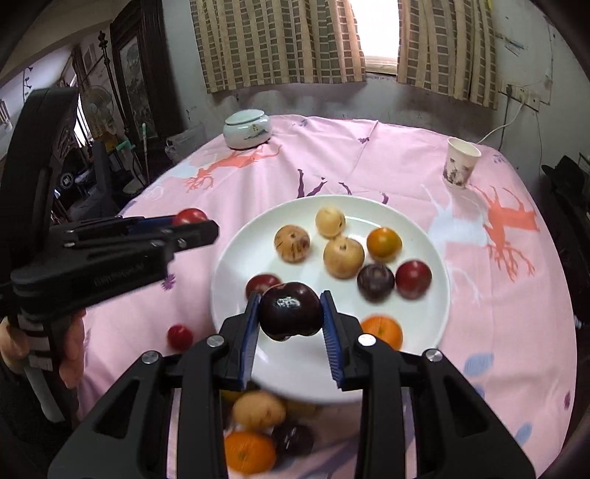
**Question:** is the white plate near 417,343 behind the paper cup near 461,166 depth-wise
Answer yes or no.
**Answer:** no

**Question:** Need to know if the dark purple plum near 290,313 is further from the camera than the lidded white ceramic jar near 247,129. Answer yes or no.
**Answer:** no

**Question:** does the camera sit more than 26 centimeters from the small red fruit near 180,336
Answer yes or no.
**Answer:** no

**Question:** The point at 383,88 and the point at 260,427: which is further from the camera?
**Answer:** The point at 383,88 is the farther one.

